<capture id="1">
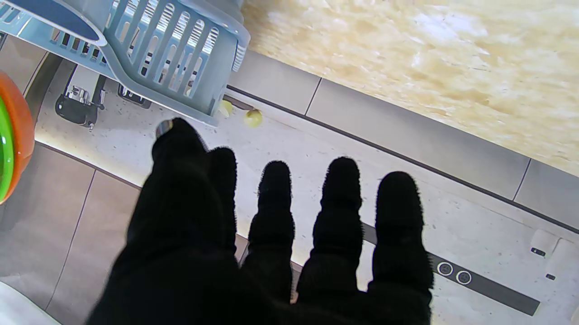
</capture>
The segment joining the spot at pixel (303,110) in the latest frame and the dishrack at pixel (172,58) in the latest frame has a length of 32.4 cm.
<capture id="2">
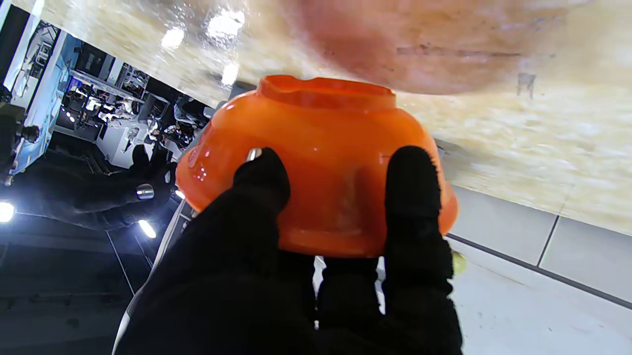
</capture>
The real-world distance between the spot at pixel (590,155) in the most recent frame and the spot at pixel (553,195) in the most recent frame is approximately 17.6 cm.
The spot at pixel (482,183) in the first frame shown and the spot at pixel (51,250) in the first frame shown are 113.3 cm apart.
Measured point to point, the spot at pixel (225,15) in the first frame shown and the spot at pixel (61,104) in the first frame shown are 58.7 cm apart.
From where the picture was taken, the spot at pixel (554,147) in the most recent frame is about 22.6 cm away.
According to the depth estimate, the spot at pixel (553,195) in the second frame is 35.2 cm from the camera.
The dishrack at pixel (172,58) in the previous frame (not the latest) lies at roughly 31.9 cm from the camera.
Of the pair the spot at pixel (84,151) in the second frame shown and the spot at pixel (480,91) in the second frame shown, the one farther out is the spot at pixel (84,151) in the second frame shown.
